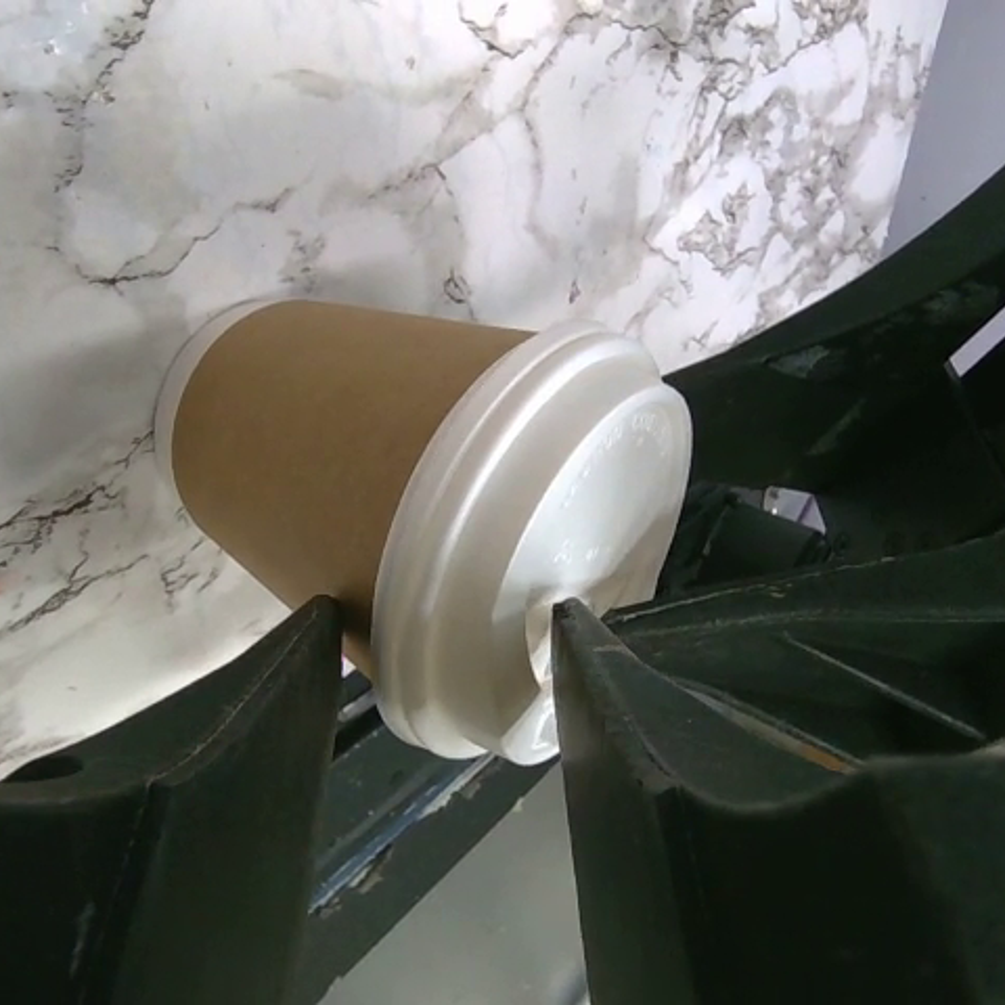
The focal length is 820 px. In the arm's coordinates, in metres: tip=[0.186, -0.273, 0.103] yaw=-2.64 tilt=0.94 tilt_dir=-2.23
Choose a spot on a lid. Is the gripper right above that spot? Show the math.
Lid: at (543, 497)
Where the gripper would land: (445, 615)
Gap right in the picture ~ 0.008 m
Gap up in the picture ~ 0.027 m
Picture right, in the arm's axes = (cos(yaw), sin(yaw)) = (cos(-2.64), sin(-2.64)) = (-0.877, -0.481)
Picture up, in the arm's axes = (-sin(yaw), cos(yaw)) = (0.481, -0.877)
Move = gap right * picture right + gap up * picture up = 0.008 * (-0.877, -0.481) + 0.027 * (0.481, -0.877) = (0.006, -0.028) m
Goal = tip + move = (0.186, -0.273) + (0.006, -0.028) = (0.192, -0.301) m
Distance to move = sqrt(0.006**2 + (-0.028)**2) = 0.029 m
Lined up (within 0.02 m)? 0.029 >= 0.02, so no
